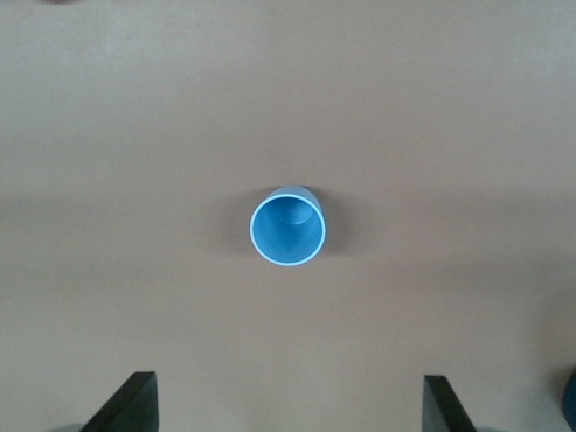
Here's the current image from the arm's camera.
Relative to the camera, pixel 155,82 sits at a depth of 55.1cm.
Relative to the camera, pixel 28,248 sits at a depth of 62.7cm.
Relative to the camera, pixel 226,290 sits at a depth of 61.7cm.
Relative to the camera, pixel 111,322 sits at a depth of 64.7cm.
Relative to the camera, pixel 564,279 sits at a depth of 56.7cm.
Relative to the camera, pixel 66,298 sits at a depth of 64.3cm.
